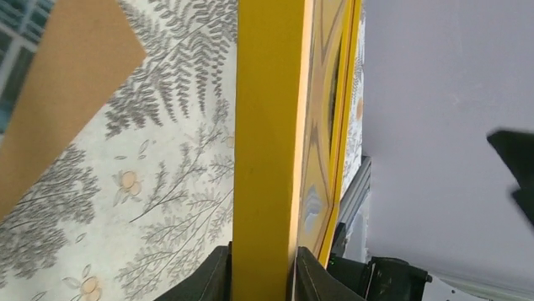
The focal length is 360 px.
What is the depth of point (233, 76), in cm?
27.9
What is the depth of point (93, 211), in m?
0.19
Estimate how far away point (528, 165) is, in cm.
29.8
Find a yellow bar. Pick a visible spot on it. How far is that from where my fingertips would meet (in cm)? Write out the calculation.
Where the fingertips would meet: at (264, 250), depth: about 14.9 cm
Yellow bar: at (274, 19), depth: about 9.2 cm
Ahead = object depth - fingertip depth = 9.2 - 14.9 = -5.7 cm
Right of the fingertips: about 0.3 cm
Down from the fingertips: about -6.6 cm
Total distance = sqrt(ahead^2 + right^2 + down^2) = sqrt((-5.7)^2 + 0.3^2 + (-6.6)^2) = 8.7 cm
